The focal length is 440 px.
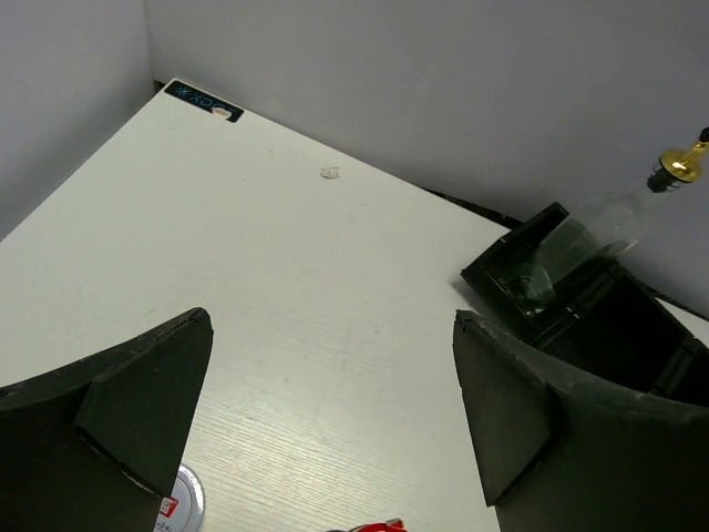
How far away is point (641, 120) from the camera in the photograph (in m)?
0.53

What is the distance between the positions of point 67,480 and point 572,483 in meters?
0.09

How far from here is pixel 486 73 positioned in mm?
535

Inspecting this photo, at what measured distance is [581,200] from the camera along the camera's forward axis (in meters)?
0.64

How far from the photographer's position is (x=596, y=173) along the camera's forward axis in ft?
1.97

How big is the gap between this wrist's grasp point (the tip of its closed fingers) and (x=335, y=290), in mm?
369

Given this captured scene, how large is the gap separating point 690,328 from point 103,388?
2.694 ft

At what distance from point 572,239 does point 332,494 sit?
0.36 m

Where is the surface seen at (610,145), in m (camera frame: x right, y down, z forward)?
(0.347, -0.163, 0.564)

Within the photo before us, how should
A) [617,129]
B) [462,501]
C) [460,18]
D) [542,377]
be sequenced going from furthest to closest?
[617,129] → [460,18] → [462,501] → [542,377]

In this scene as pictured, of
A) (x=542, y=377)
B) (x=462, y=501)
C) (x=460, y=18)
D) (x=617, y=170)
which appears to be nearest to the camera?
(x=542, y=377)

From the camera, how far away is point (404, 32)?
1.708 feet

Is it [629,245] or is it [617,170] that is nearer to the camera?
[629,245]

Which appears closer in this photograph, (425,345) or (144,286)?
(144,286)

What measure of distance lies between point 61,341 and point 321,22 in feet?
1.51

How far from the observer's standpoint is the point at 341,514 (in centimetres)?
39.1

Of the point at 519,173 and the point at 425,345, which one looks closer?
the point at 425,345

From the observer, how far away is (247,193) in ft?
1.83

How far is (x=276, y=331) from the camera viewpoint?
0.47 m

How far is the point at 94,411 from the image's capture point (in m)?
0.08

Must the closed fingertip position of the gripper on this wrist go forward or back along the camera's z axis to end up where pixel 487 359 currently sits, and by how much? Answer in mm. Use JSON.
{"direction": "back", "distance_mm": 37}

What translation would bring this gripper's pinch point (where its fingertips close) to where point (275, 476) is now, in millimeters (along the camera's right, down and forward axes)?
(-59, 170, 244)

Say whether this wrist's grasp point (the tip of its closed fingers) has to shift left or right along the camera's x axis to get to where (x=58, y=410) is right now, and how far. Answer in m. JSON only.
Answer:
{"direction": "left", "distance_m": 0.042}

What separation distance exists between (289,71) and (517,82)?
0.30 meters

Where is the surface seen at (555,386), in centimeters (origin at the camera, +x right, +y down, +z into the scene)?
(3.9, 2.2, 8.1)

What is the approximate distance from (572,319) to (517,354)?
460 millimetres

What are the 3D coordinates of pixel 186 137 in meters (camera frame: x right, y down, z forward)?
(-0.214, -0.177, 0.581)
